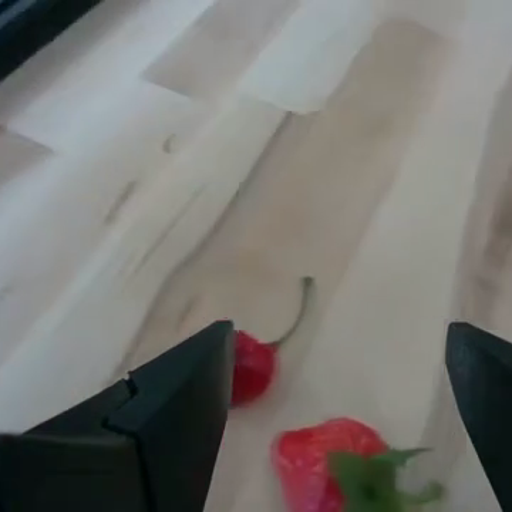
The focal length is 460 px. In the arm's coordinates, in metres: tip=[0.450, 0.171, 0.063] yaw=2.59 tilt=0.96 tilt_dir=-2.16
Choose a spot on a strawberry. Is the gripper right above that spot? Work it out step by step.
Strawberry: at (334, 461)
Going straight down, the gripper lands at: (324, 403)
Offset right in the image ≈ 0.001 m
Offset up in the image ≈ -0.022 m
Image right, in the arm's axes = (cos(yaw), sin(yaw)) = (cos(2.59), sin(2.59)) = (-0.852, 0.524)
Image up, in the arm's axes = (-sin(yaw), cos(yaw)) = (-0.524, -0.852)
Move = offset right × image right + offset up × image up = 0.001 × (-0.852, 0.524) + (-0.022) × (-0.524, -0.852) = (0.011, 0.019) m
New position = tip + move = (0.450, 0.171) + (0.011, 0.019) = (0.461, 0.190) m
Distance to move = √(0.011² + 0.019²) = 0.022 m
Lined up (within 0.02 m)? 0.022 ≥ 0.02, so no
